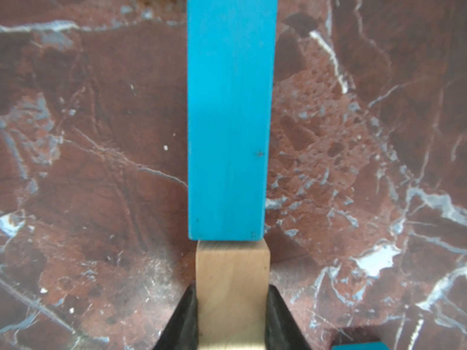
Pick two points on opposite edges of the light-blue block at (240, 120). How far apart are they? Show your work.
Physical span ~ 2.9 cm
Edge pixels: (188, 120), (269, 120)
Span in pixels = 269 - 188 = 81 px
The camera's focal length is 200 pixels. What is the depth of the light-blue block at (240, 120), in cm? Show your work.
Depth = focal length * physical span / span in pixels = 200 * 2.9 / 81 = 7.2 cm
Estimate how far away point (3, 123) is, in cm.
8.2
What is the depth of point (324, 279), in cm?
10.0
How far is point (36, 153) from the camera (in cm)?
8.4
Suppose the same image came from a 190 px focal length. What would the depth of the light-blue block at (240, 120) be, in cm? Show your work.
Depth = focal length * physical span / span in pixels = 190 * 2.9 / 81 = 6.8 cm
